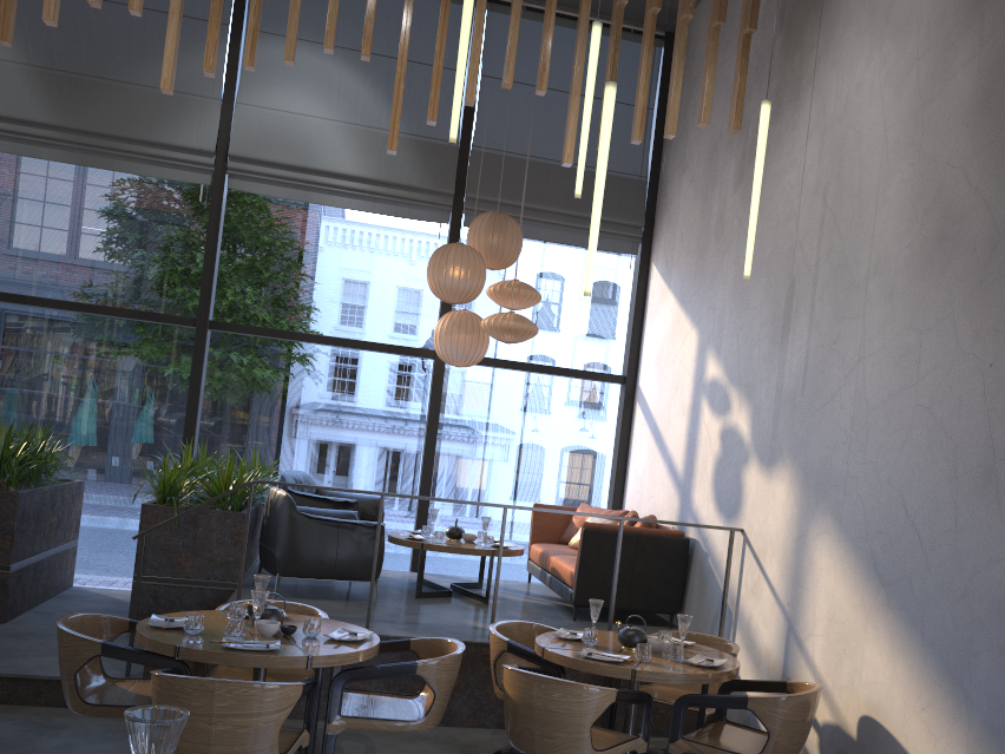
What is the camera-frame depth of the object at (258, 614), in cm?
468.7
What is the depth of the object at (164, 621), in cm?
481.2
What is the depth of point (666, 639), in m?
5.904
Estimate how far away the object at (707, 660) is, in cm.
537.0
